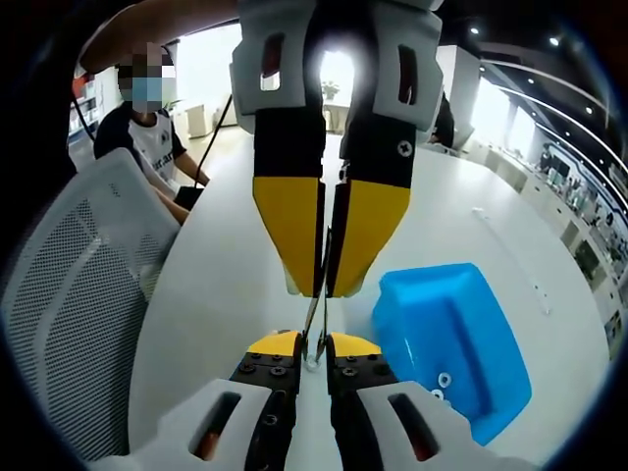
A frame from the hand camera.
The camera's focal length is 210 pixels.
how far behind the point at (154, 299), depth-wise, is the point at (441, 260)? A rough figure will do. Tell me briefly.
Answer: By about 8 cm.
The point at (360, 342) closer than the point at (488, 178)?
Answer: yep
Please compare the point at (172, 294) and the point at (166, 340) and say which is nearer to the camera. Answer in a sentence.
Answer: The point at (166, 340) is in front.
Camera distance of the point at (297, 341)? A rough figure will do. Tell me briefly.
Answer: Close to 9 cm.
How far is the point at (441, 260) away from the point at (488, 178)? A rough figure will do. Tell me briefly.
Answer: ~72 cm
